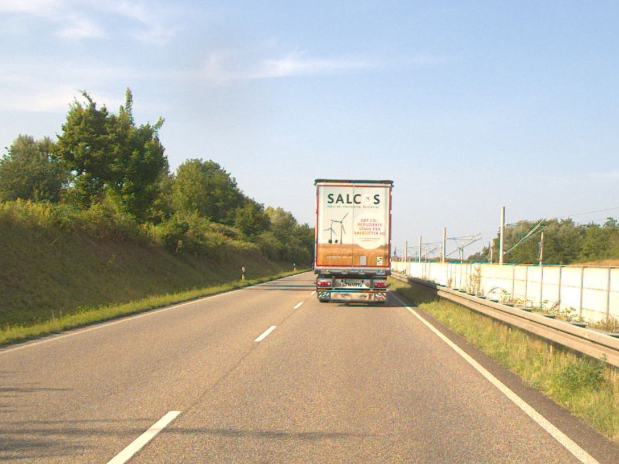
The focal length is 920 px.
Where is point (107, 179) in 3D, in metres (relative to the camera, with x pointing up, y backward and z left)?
(2.38, -44.75, 9.63)

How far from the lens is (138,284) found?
38885mm

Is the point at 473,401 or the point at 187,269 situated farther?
the point at 187,269

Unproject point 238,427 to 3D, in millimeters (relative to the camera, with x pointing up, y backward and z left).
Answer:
(-1686, -8306, 637)

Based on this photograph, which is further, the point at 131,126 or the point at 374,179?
the point at 131,126

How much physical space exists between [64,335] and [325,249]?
43.5 feet

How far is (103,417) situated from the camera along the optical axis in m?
8.86

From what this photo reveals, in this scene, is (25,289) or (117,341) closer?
(117,341)

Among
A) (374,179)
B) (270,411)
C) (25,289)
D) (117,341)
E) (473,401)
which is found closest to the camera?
(270,411)

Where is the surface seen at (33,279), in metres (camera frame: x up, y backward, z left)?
(-1.35, -27.70, 8.12)

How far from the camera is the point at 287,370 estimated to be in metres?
12.6

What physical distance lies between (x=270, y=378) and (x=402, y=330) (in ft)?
28.2

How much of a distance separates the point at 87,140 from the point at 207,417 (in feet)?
119

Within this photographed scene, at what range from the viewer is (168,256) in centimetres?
5347

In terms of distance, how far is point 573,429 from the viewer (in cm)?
812

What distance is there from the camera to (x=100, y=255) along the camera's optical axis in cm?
3929

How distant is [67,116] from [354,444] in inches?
1562

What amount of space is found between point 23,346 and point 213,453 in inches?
361

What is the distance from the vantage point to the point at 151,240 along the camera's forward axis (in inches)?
1989

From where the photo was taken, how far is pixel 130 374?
1208 cm

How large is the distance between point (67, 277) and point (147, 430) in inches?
941

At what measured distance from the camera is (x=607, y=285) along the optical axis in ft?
138

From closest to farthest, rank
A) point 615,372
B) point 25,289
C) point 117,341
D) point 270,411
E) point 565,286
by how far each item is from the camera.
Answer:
point 270,411 < point 615,372 < point 117,341 < point 25,289 < point 565,286
